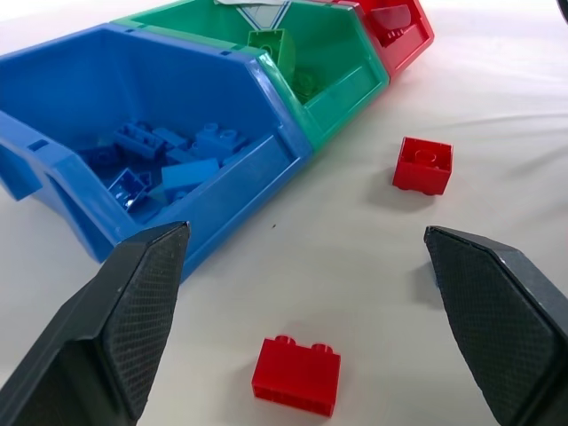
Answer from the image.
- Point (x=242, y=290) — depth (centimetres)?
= 18.1
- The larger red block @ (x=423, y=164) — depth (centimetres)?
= 22.6
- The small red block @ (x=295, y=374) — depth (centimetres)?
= 13.4
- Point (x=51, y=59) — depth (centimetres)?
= 21.9
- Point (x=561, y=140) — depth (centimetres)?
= 26.5
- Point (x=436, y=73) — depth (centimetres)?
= 36.4
